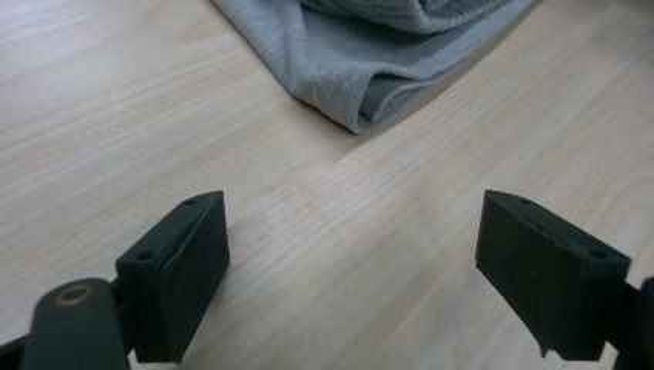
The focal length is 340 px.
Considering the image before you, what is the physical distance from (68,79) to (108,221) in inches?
2.44

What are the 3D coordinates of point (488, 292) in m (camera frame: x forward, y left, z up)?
(0.116, -0.056, -0.037)

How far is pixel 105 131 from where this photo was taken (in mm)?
117

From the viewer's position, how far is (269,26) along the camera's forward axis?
5.77 inches

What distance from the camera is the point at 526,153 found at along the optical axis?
0.492 feet

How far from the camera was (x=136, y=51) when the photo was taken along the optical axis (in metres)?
0.14

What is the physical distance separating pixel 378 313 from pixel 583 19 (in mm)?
230

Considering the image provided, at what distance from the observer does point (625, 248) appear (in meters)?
0.14

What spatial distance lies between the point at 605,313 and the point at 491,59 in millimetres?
147

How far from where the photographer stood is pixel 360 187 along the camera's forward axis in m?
0.13

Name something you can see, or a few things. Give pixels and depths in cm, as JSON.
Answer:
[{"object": "garment", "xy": [363, 76], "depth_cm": 11.2}]

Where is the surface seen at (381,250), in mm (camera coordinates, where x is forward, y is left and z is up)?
(116, -19, -23)

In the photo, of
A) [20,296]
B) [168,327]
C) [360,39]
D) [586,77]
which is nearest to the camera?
[168,327]

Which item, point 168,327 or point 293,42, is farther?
point 293,42

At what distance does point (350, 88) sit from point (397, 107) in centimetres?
3.6

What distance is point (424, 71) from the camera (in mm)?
139

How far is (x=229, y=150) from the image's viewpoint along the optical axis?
123 millimetres

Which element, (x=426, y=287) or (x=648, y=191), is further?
(x=648, y=191)
